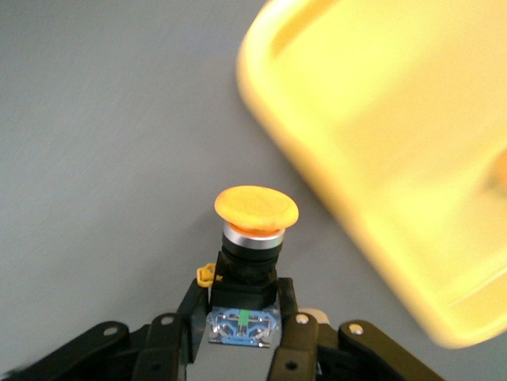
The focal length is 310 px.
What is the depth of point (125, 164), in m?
0.23
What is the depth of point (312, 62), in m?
0.21
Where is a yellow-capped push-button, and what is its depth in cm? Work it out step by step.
Pixel: (257, 210)
Endpoints: (216, 211), (298, 211)
Size in the image = 298 - 216 = 82 px
Physical size ≈ 3.7 cm
Distance from the camera = focal length × physical size / size in the image = 310 × 3.7 / 82 = 14.0 cm
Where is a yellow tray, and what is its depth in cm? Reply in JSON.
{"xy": [381, 95], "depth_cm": 22.7}
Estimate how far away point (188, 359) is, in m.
0.13
